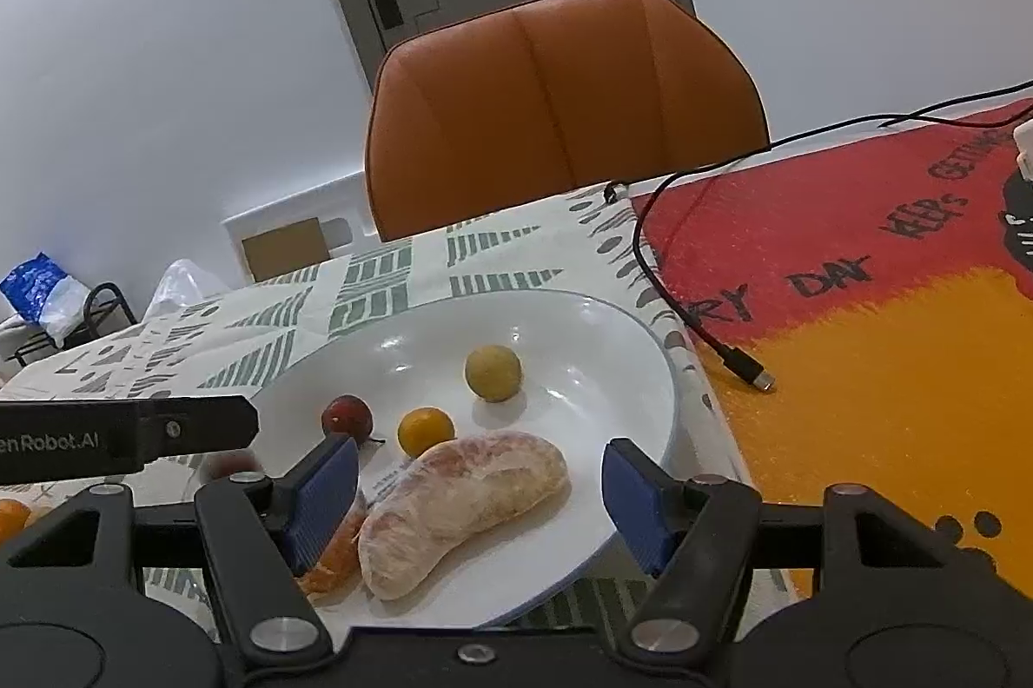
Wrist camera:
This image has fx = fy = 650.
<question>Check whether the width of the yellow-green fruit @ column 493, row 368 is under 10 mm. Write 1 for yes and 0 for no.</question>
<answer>0</answer>
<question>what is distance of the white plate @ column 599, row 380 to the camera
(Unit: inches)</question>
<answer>~10.7 in.</answer>
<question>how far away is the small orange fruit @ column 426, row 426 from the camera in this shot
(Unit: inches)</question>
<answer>~10.9 in.</answer>
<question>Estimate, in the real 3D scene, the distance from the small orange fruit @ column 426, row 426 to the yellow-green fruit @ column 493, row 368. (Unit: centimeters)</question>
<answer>~4.4 cm.</answer>
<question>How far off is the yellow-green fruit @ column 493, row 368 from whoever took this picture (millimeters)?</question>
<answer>~299 mm.</answer>
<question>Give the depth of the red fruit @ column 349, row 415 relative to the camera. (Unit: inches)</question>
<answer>~11.8 in.</answer>
